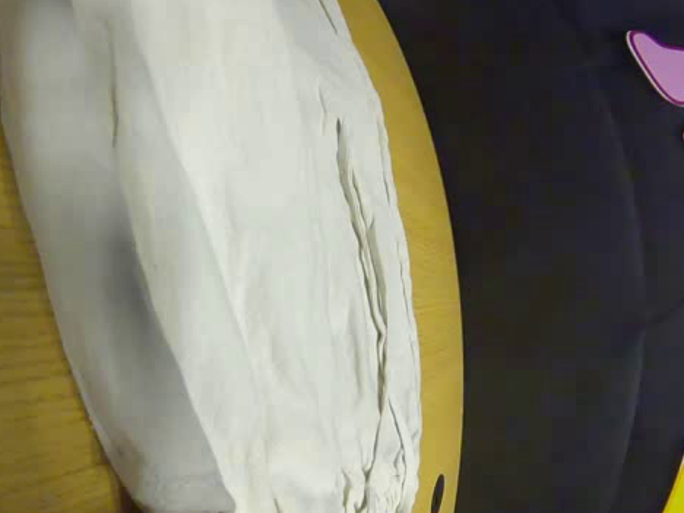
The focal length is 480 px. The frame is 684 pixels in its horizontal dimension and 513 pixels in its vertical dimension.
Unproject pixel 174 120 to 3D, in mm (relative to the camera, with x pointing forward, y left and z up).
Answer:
(154, 55, 57)

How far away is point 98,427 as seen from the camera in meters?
0.106

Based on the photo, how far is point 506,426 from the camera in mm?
572

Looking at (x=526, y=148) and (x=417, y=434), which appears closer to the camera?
(x=417, y=434)

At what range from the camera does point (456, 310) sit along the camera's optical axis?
1.927 feet

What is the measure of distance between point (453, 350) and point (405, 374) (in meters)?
0.238

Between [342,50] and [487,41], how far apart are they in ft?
1.161

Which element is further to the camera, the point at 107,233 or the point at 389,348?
the point at 389,348

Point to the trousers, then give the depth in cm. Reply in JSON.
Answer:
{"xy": [224, 218], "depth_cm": 16.9}

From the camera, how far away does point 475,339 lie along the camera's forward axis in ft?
1.989

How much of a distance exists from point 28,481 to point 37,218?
0.079 meters

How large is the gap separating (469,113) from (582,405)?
42.9cm

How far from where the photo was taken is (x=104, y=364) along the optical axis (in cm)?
10.7

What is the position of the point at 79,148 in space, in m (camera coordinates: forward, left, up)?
(0.110, 0.067, 0.037)

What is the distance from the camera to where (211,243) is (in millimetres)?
153

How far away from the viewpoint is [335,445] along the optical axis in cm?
21.2

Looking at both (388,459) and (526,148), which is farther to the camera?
(526,148)

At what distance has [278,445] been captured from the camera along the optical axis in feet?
0.557
